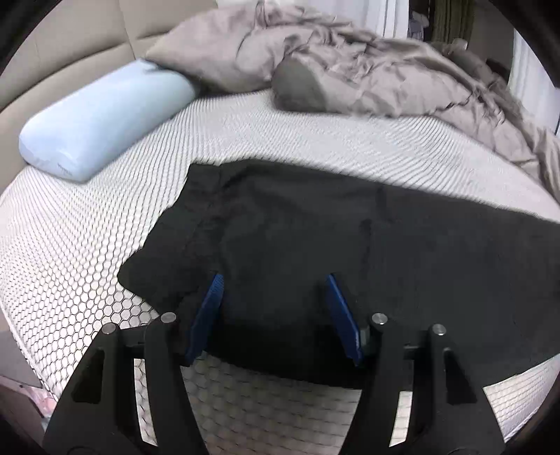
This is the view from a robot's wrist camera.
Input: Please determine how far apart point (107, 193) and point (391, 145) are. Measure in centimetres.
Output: Around 50.2 centimetres.
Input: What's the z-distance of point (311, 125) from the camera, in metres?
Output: Around 0.386 metres.
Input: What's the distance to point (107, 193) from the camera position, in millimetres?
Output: Around 272 millimetres.
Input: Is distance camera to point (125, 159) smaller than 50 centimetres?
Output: Yes.
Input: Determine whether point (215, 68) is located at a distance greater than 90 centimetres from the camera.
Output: No.
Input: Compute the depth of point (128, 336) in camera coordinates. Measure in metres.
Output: Around 0.064 metres.
